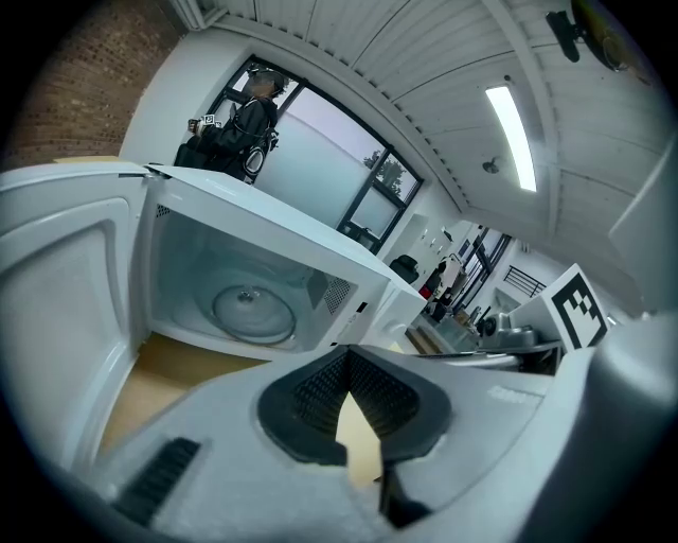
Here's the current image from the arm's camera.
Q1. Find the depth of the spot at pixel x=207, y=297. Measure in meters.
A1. 0.252m.

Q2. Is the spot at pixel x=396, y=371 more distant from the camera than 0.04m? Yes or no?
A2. yes

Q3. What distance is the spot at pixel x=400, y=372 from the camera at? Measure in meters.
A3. Roughly 0.070m.

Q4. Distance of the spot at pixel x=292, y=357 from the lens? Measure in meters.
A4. 0.087m or so.

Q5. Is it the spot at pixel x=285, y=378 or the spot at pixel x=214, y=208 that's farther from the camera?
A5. The spot at pixel x=214, y=208 is deeper.

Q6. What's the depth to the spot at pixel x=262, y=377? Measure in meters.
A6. The camera is 0.065m from the spot at pixel x=262, y=377.

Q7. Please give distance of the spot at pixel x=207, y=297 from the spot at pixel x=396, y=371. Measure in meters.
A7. I'd say 0.336m.

